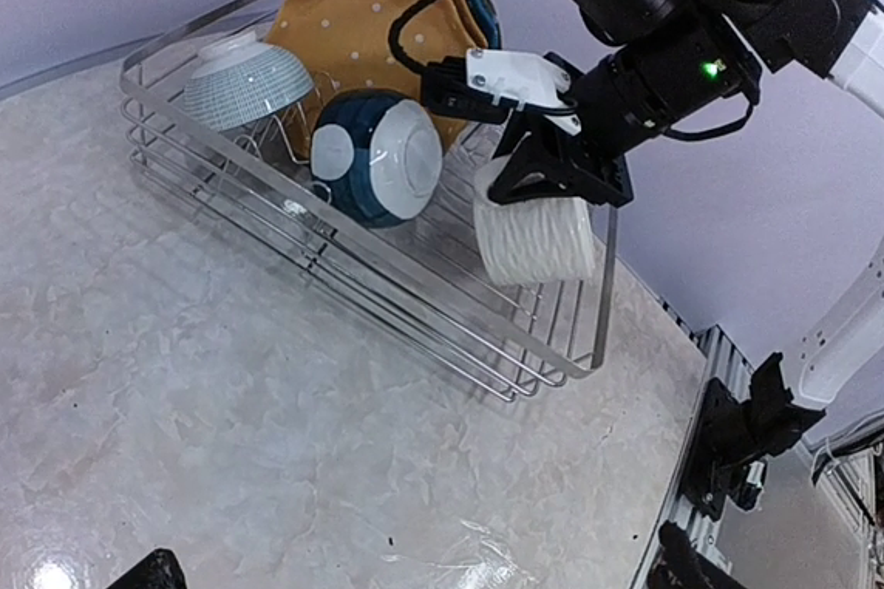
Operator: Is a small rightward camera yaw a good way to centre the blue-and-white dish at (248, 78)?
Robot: no
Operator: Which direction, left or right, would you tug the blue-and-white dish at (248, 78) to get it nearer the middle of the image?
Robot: right
